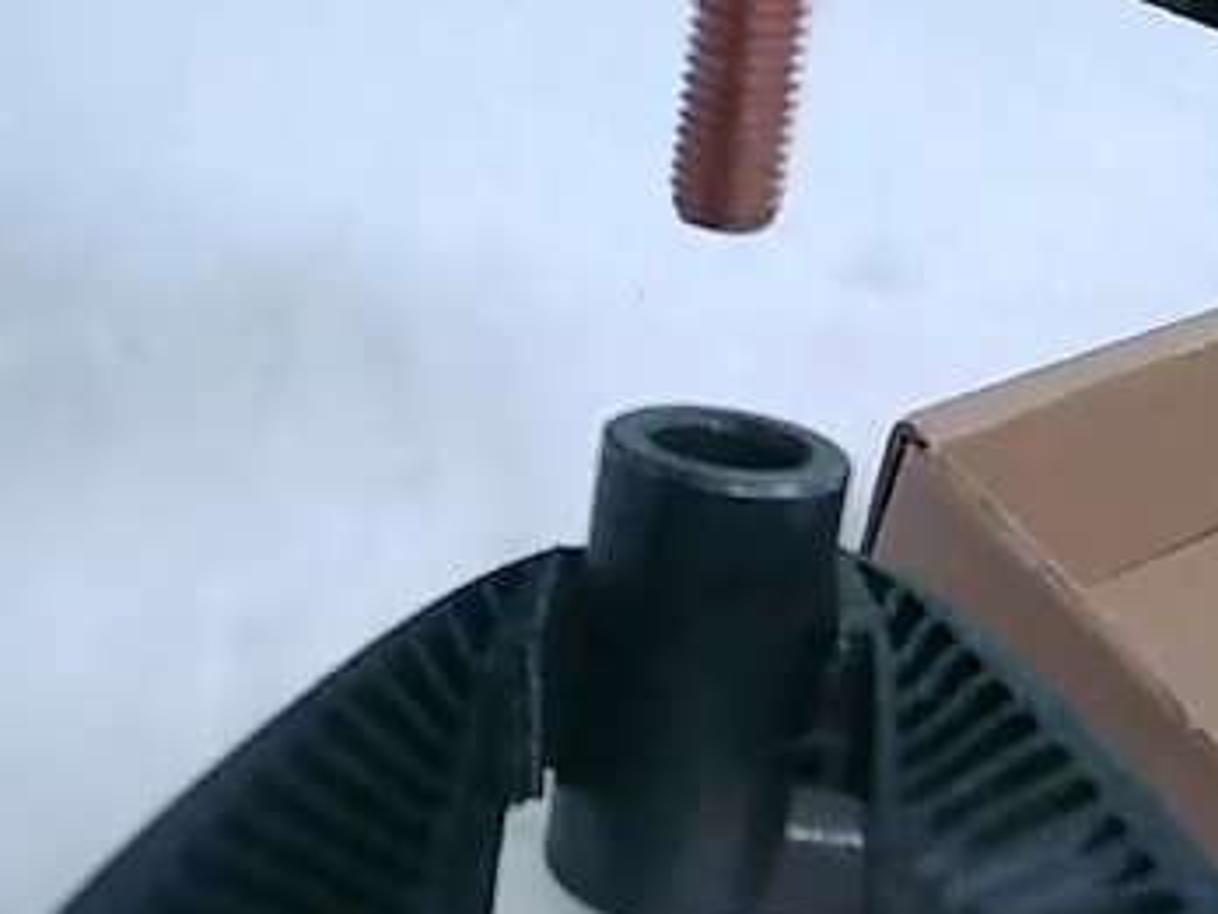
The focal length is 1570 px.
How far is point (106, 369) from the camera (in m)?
0.27
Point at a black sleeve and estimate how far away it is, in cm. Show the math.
Pixel: (701, 670)
Edge pixels: (580, 640), (821, 699)
Size in pixels = √((821 − 580)² + (699 − 640)²) = 248 px
Physical size ≈ 1.9 cm
Distance from the camera = focal length × physical size / size in pixels = 1570 × 1.9 / 248 = 12.0 cm
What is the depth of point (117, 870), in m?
0.09
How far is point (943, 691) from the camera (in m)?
0.11
